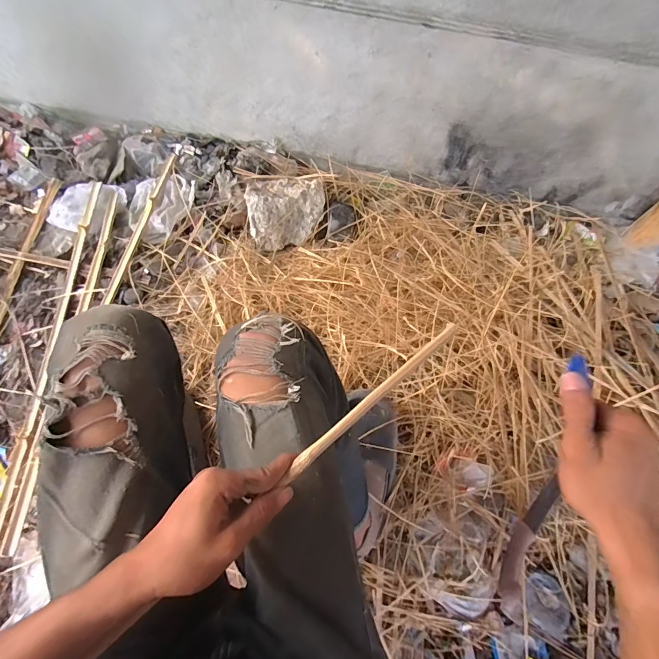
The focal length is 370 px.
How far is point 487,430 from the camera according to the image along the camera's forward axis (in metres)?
0.807

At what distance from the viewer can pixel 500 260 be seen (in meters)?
1.037

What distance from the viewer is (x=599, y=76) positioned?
2.772 ft

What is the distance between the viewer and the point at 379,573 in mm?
697

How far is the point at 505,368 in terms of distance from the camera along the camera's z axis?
0.849m

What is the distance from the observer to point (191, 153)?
114.1 centimetres

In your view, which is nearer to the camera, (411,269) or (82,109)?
(411,269)

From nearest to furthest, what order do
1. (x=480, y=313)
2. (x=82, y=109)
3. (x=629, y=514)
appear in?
(x=629, y=514) → (x=480, y=313) → (x=82, y=109)

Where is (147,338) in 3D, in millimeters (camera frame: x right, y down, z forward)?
(-195, 10, 400)

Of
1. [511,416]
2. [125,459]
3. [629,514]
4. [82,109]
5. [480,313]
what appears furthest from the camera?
[82,109]

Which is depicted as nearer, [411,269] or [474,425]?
[474,425]

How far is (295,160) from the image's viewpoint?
1144 mm

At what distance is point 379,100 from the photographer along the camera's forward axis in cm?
98.0

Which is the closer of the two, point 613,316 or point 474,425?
point 474,425

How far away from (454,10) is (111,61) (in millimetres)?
911

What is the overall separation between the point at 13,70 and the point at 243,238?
87.3cm

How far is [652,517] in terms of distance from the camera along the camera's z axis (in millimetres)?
282

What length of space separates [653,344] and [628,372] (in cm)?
23.1

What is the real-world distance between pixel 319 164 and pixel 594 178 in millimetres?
776

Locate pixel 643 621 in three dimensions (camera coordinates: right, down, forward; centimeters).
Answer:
(22.3, 20.8, 26.4)

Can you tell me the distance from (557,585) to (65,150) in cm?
168.7

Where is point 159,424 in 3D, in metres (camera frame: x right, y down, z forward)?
(-0.183, 0.102, 0.399)

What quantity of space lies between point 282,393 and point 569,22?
3.221 feet
